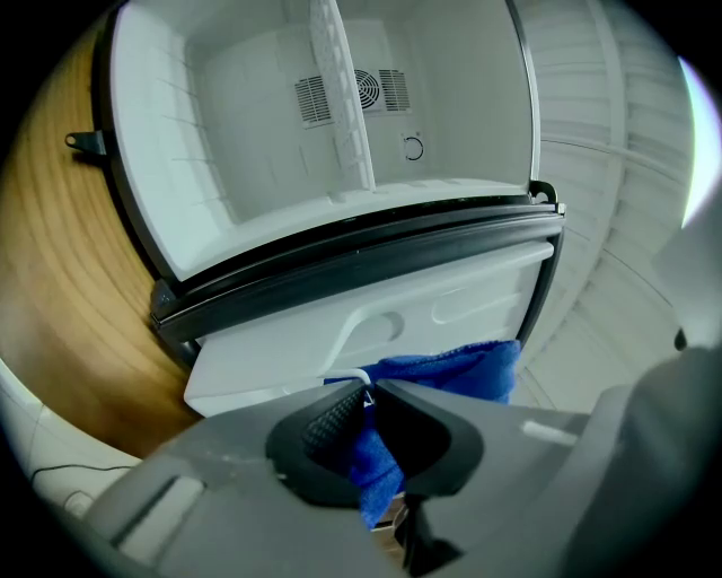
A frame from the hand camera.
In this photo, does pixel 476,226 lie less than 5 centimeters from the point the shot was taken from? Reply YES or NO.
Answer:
NO
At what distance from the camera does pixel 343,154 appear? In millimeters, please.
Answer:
Close to 257 millimeters.
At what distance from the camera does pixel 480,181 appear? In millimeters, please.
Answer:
Roughly 161 millimeters.
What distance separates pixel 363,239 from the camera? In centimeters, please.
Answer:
10.8 centimeters or so.
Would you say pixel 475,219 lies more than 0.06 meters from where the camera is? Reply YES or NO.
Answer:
YES
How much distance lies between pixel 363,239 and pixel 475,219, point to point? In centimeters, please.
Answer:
Around 9.1 centimeters, point to point.
